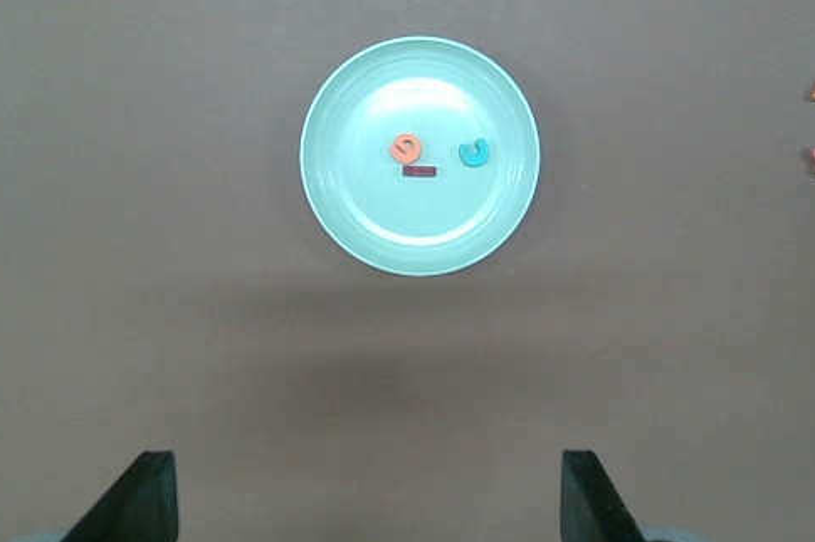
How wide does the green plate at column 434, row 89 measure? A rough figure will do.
20 cm
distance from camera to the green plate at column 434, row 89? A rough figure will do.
55 cm
